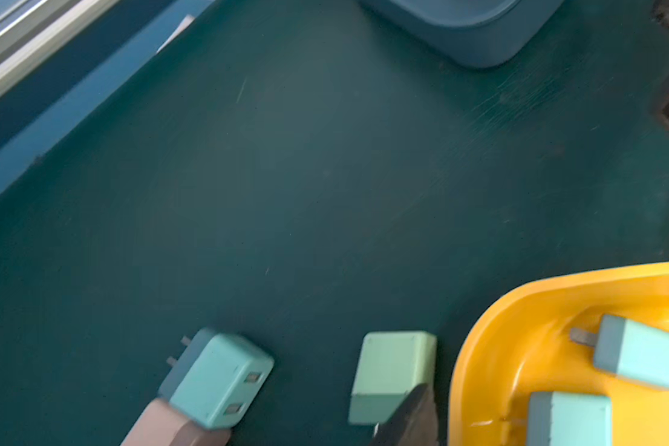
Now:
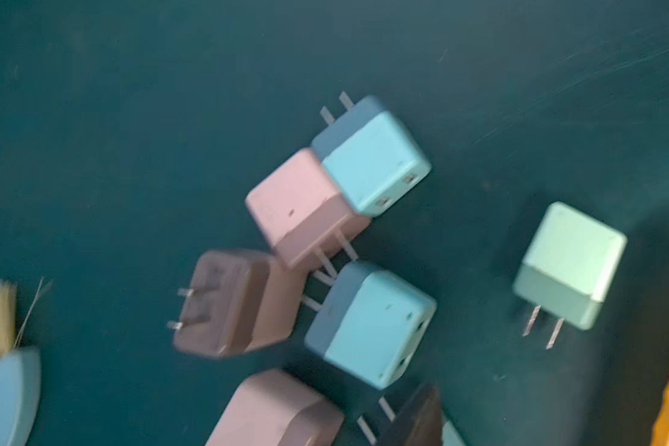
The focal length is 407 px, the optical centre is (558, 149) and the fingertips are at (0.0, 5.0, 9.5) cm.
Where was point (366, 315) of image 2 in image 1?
out of view
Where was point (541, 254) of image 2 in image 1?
[362, 381]
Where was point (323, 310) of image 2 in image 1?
out of view
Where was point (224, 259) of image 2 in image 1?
out of view
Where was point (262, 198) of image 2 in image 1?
out of view
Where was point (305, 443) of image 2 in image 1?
out of view
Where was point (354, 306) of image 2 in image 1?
out of view
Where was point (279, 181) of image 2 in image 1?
[133, 438]
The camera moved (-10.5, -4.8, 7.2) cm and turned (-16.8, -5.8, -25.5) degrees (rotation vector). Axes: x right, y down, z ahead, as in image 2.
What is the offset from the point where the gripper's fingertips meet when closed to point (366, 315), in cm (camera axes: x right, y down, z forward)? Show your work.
Same point in image 1: out of view, so can't triangulate
Depth ~ 18.7 cm
Right of the camera ~ -8.8 cm
Down from the camera ~ 7.1 cm
Offset = (right, down, depth) - fingertips = (-8.8, 7.1, 18.7) - (0.0, 5.0, 9.5) = (-8.8, 2.1, 9.2) cm
Would the fingertips close on that exact spot? no
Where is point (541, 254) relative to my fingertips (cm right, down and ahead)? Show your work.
Same point in image 1: (362, 381)
Lens distortion: small
With the camera's turn undone = (362, 381) rotated by (16.8, 5.8, 25.5) degrees = (377, 157)
Parallax in x = 377 - 541 = -164 px
Pixels from centre = 377 - 558 = -181 px
Depth = (focal length * move right - pixels from centre * move ahead) / parallax = (407 * (-10.5) - (-181) * 7.2) / (-164) = (-4273.5 - (-1303.2)) / (-164) = -2970.3 / (-164) = 18.1 cm
Right of the camera ~ -0.8 cm
Down from the camera ~ 4.3 cm
Offset = (right, down, depth) - fingertips = (-0.8, 4.3, 18.1) - (0.0, 5.0, 9.5) = (-0.8, -0.7, 8.6) cm
Would the fingertips close on that exact spot? no
